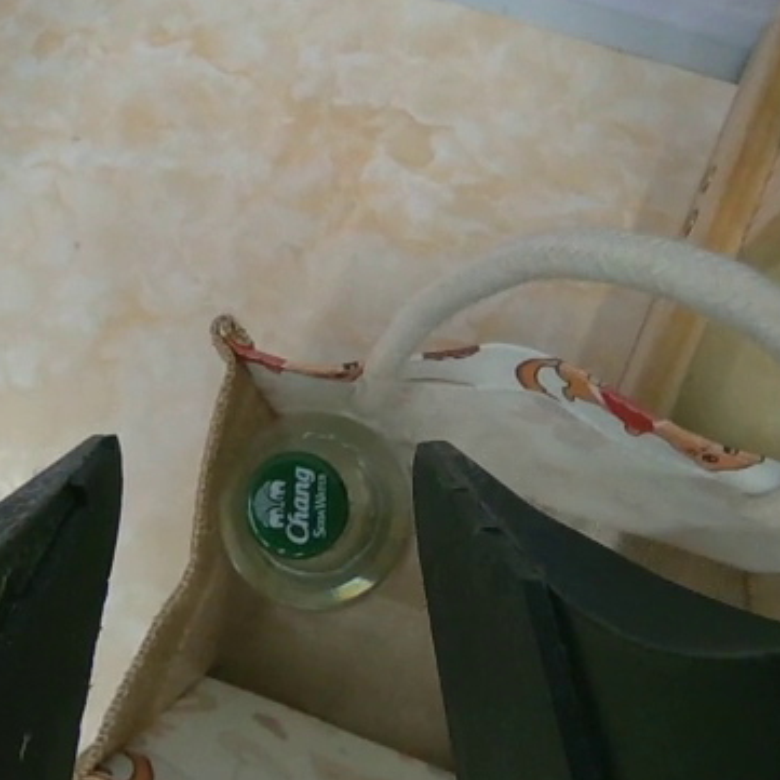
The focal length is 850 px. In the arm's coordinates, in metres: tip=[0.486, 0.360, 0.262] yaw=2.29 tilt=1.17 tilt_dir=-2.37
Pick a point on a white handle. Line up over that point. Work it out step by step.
White handle: pixel (714, 284)
Going straight down, the gripper lands at: (302, 486)
Offset right in the image ≈ 0.072 m
Offset up in the image ≈ 0.021 m
Image right, in the arm's axes = (cos(yaw), sin(yaw)) = (cos(2.29), sin(2.29)) = (-0.659, 0.752)
Image up, in the arm's axes = (-sin(yaw), cos(yaw)) = (-0.752, -0.659)
Move = offset right * image right + offset up * image up = 0.072 * (-0.659, 0.752) + 0.021 * (-0.752, -0.659) = (-0.063, 0.040) m
Target = tip + move = (0.486, 0.360) + (-0.063, 0.040) = (0.423, 0.400) m
Length of the move = sqrt((-0.063)^2 + 0.040^2) = 0.075 m
Lined up already (within 0.02 m)? 0.075 >= 0.02, so no
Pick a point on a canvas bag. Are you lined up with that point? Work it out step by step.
Canvas bag: pixel (571, 446)
Going straight down, the gripper lands at: (302, 486)
Offset right in the image ≈ 0.082 m
Offset up in the image ≈ 0.021 m
Image right, in the arm's axes = (cos(yaw), sin(yaw)) = (cos(2.29), sin(2.29)) = (-0.659, 0.752)
Image up, in the arm's axes = (-sin(yaw), cos(yaw)) = (-0.752, -0.659)
Move = offset right * image right + offset up * image up = 0.082 * (-0.659, 0.752) + 0.021 * (-0.752, -0.659) = (-0.070, 0.048) m
Target = tip + move = (0.486, 0.360) + (-0.070, 0.048) = (0.416, 0.408) m
Length of the move = sqrt((-0.070)^2 + 0.048^2) = 0.085 m
Lined up (within 0.02 m)? 0.085 >= 0.02, so no
